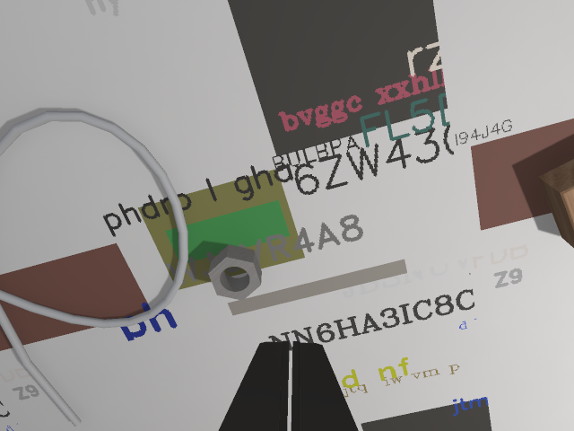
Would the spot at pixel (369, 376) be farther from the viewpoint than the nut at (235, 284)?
Yes.

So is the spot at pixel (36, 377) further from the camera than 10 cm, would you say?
Yes.

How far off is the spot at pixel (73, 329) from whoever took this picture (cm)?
28.5 cm.

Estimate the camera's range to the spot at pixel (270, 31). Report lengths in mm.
211 mm.

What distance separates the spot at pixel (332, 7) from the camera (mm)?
207 mm.

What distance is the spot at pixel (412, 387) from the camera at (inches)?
12.2 in.

